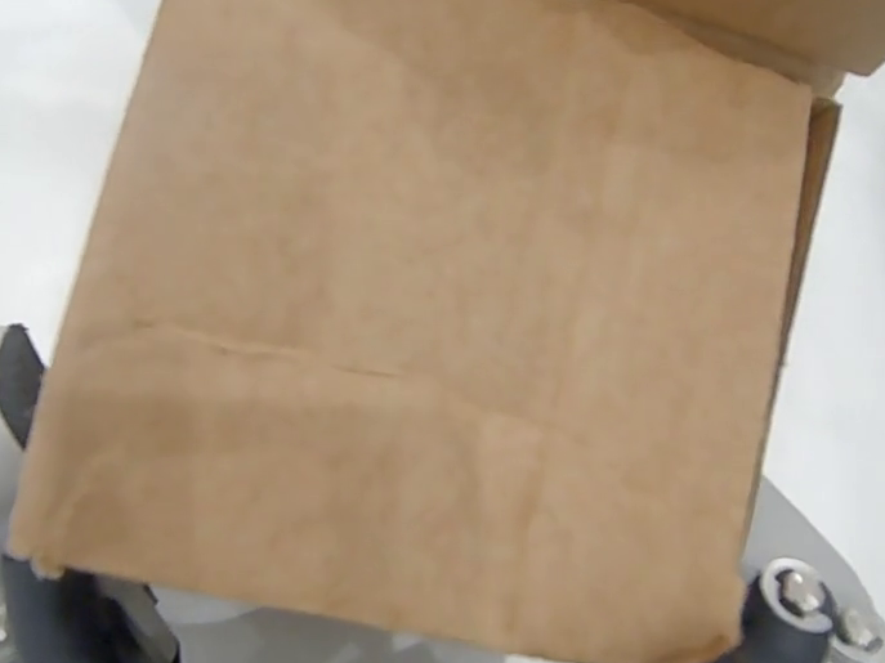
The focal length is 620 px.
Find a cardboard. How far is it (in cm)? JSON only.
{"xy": [423, 335], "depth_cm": 7.4}
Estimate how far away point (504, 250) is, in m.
0.08
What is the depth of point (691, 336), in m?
0.08
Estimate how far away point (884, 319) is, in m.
0.21
